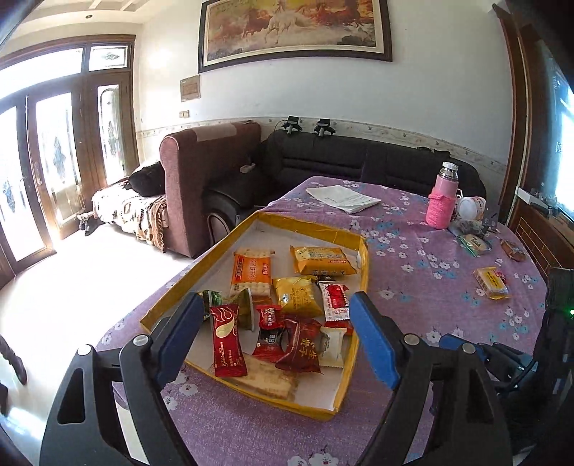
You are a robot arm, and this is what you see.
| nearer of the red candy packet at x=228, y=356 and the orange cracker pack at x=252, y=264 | red candy packet |
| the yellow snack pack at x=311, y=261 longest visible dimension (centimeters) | 9.0 |
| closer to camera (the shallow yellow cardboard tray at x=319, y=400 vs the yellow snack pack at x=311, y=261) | shallow yellow cardboard tray |
